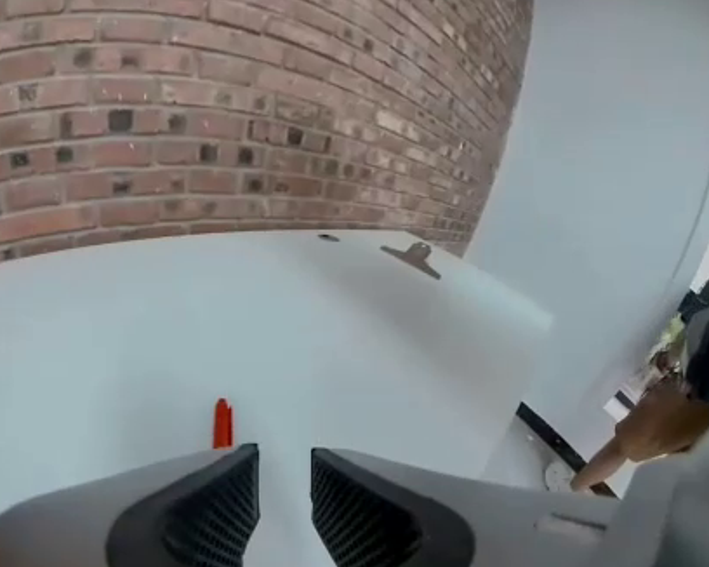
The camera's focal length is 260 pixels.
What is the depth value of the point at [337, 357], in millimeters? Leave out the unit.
281
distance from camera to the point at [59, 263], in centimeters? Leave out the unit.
25.7
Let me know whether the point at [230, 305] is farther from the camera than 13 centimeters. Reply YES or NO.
YES
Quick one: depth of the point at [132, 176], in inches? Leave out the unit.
14.3
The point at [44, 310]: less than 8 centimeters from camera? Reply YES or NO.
NO
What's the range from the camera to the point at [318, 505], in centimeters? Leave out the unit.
8.1
